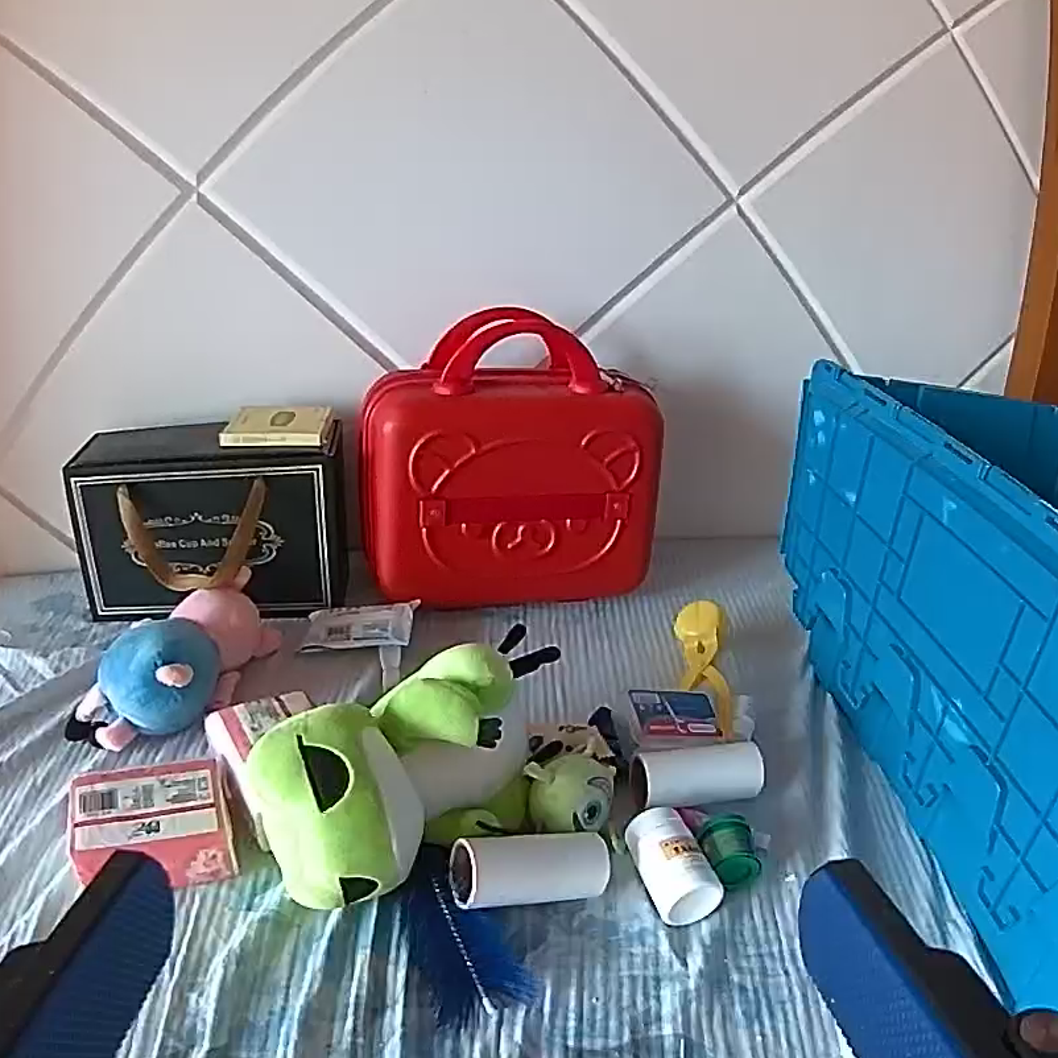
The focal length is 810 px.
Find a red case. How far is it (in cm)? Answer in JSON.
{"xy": [511, 486], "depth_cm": 75.2}
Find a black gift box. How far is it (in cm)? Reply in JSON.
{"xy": [203, 521], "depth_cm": 74.5}
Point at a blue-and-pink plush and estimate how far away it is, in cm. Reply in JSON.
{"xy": [164, 672], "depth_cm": 60.0}
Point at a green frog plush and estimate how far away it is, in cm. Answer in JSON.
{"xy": [350, 798], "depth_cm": 45.5}
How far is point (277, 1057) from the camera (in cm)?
41.4
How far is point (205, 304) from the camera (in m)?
0.774
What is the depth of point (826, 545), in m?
0.635
